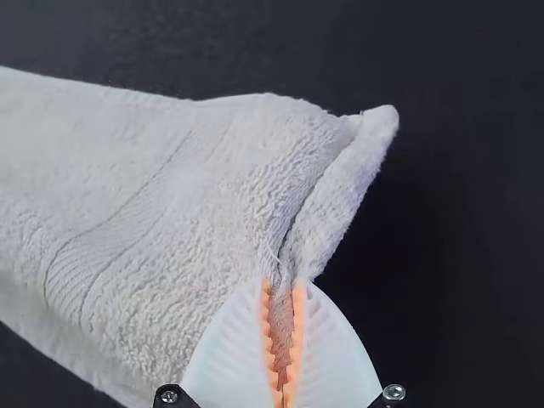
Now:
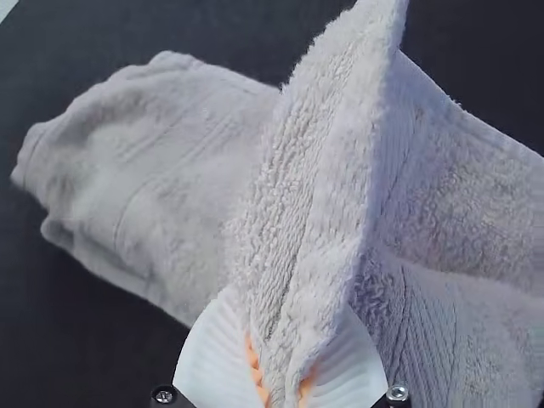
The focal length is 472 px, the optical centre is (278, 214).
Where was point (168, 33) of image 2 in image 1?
out of view
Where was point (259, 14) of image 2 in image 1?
[24, 32]
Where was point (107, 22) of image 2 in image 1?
out of view
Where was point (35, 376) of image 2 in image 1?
out of view
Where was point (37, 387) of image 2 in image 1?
out of view
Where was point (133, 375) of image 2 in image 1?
out of view
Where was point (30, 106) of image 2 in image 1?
out of view
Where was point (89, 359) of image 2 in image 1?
out of view
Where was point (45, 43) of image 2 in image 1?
out of view
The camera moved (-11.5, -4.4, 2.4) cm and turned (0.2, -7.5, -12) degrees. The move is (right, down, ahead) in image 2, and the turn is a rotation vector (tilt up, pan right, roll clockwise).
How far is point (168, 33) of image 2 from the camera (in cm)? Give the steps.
Same point in image 1: out of view, so can't triangulate
Depth ≈ 30.7 cm
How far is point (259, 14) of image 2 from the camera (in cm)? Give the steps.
Same point in image 1: (24, 32)
Lens distortion: too large to triangulate
Depth ≈ 28.7 cm
